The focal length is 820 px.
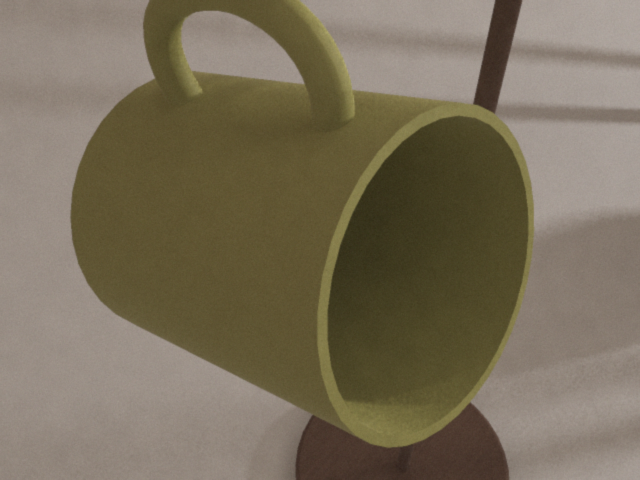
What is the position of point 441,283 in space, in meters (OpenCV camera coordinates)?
(0.037, 0.013, 0.246)

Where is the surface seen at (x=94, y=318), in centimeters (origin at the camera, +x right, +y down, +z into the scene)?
(-19.0, 6.6, 68.8)

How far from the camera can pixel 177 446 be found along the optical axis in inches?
24.28

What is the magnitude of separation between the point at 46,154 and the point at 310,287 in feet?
2.297

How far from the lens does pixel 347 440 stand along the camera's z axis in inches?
23.89

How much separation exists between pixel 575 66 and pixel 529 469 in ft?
1.606

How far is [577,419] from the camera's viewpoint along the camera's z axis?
2.087 feet

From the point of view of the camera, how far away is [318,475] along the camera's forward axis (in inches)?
23.20

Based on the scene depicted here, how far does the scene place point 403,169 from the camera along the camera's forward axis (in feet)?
0.813

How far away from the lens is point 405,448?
1.843 ft

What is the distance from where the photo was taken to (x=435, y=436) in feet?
2.002

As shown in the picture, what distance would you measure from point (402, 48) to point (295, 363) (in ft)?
2.592

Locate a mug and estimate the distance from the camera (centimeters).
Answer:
(268, 211), 18.1 centimeters

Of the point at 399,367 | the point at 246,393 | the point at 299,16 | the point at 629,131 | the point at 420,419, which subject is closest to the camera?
the point at 299,16

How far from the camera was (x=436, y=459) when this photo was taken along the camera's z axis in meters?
0.599

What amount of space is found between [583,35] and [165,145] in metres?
0.836

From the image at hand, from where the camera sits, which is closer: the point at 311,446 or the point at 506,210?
the point at 506,210

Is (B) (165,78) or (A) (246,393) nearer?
(B) (165,78)
